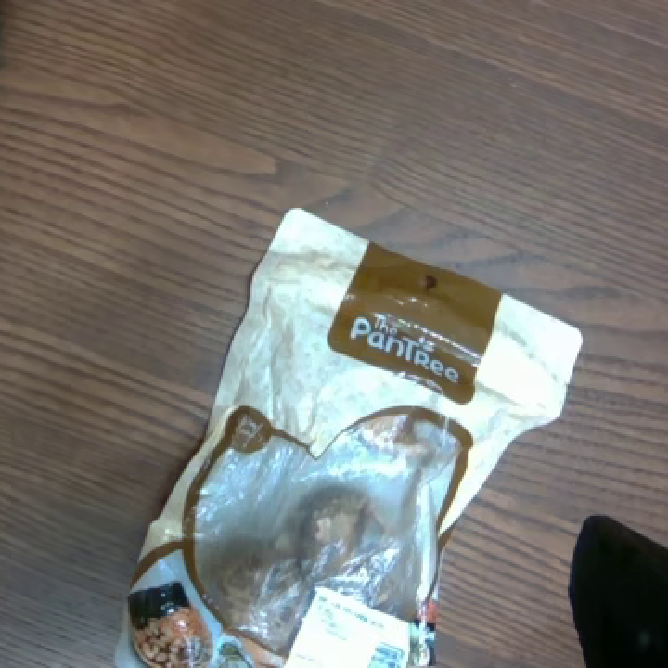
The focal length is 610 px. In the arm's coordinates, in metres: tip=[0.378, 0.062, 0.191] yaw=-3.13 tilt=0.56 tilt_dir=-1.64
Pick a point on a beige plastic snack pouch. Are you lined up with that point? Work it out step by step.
Beige plastic snack pouch: pixel (394, 368)
Going straight down, the gripper lands at: (225, 449)
Gap right in the picture ≈ 0.074 m
Gap up in the picture ≈ 0.037 m
Picture right, in the arm's axes = (cos(yaw), sin(yaw)) = (cos(-3.13), sin(-3.13)) = (-1.000, -0.012)
Picture up, in the arm's axes = (-sin(yaw), cos(yaw)) = (0.012, -1.000)
Move = gap right · picture right + gap up · picture up = 0.074 · (-1.000, -0.012) + 0.037 · (0.012, -1.000) = (-0.074, -0.038) m
Target = tip + move = (0.378, 0.062) + (-0.074, -0.038) = (0.304, 0.024) m
Distance to move = √((-0.074)² + (-0.038)²) = 0.083 m
Lined up (within 0.02 m)? 0.083 ≥ 0.02, so no
